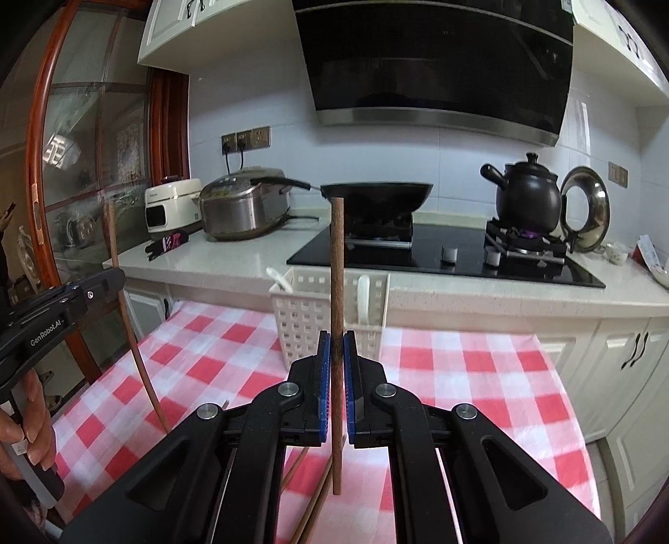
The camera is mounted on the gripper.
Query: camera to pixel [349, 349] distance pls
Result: 0.106 m
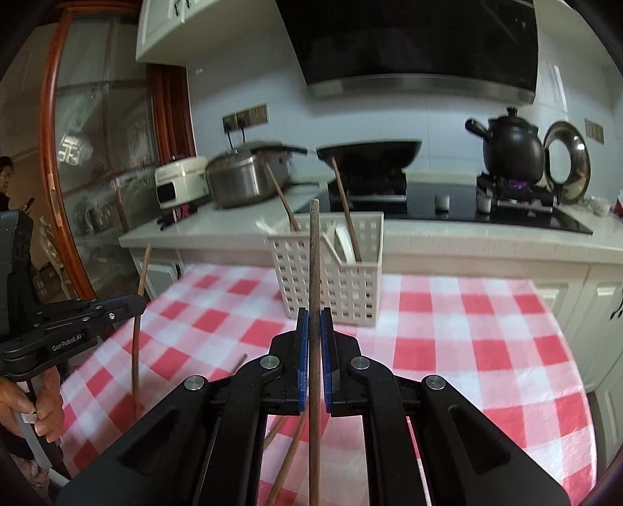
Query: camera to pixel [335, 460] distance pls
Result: 0.167 m
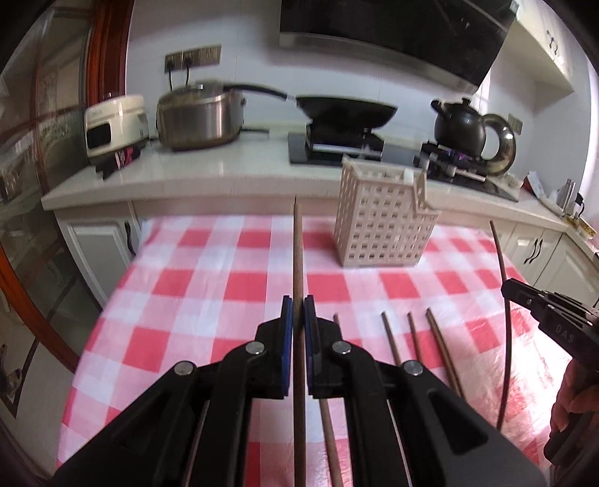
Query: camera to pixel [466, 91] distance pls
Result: 0.684 m
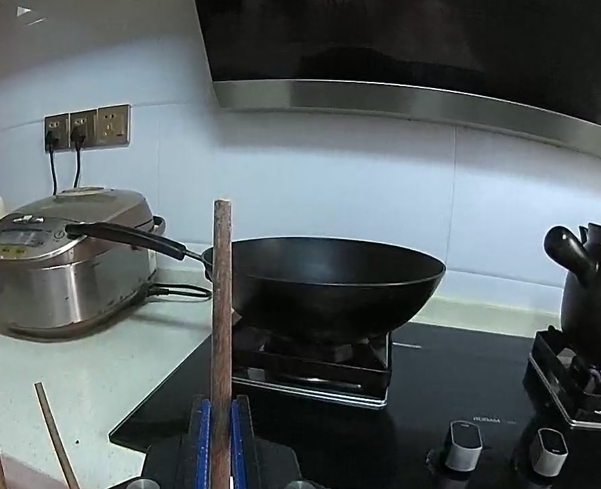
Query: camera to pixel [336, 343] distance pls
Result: 0.472 m
